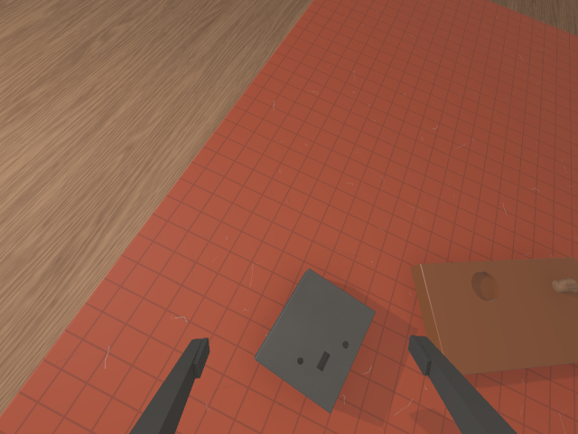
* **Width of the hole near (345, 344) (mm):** 5 mm
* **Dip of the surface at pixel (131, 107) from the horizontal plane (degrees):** 0°
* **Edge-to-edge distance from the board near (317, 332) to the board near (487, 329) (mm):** 45 mm
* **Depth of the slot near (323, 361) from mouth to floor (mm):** 5 mm
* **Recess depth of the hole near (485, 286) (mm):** 5 mm
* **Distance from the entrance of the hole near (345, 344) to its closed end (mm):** 3 mm
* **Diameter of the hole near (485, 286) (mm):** 23 mm
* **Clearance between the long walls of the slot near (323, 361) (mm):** 5 mm
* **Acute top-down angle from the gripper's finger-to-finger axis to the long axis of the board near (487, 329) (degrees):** 3°
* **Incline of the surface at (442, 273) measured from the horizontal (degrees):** 0°
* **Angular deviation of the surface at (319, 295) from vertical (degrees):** 90°
